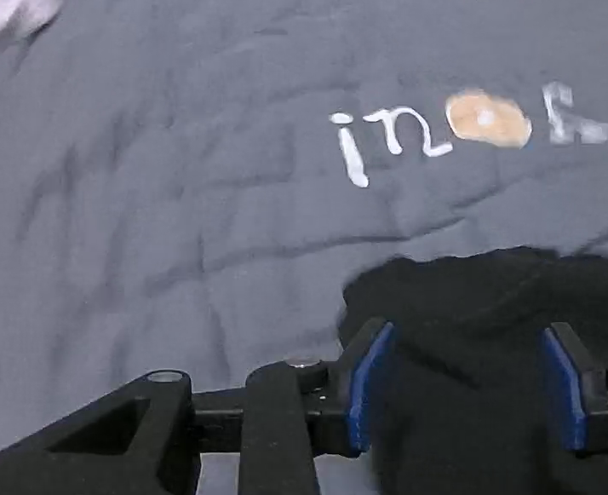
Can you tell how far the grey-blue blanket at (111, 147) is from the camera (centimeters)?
roughly 34.5 centimeters
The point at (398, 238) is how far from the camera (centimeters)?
roughly 30.4 centimeters
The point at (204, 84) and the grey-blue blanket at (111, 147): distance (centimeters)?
roughly 8.7 centimeters
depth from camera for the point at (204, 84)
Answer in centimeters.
roughly 40.2 centimeters
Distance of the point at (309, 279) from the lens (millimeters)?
roughly 283 millimeters
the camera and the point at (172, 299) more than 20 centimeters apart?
yes
